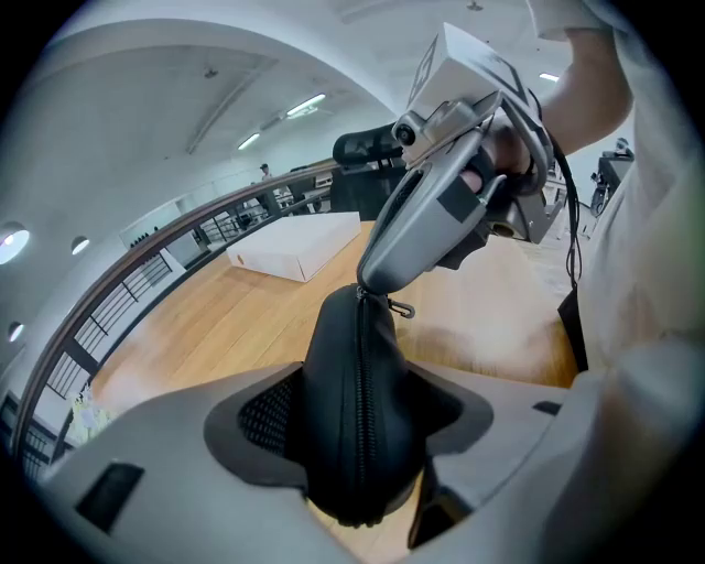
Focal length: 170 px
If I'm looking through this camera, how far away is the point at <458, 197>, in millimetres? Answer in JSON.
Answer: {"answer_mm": 66}
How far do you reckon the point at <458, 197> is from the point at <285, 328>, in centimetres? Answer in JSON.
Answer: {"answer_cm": 24.0}
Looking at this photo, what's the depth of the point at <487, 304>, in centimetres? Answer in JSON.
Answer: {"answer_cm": 18.8}
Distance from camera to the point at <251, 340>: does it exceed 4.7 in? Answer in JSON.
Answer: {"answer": true}
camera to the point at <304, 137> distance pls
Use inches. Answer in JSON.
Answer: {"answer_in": 149.1}
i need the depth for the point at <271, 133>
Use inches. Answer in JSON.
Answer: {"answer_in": 149.7}
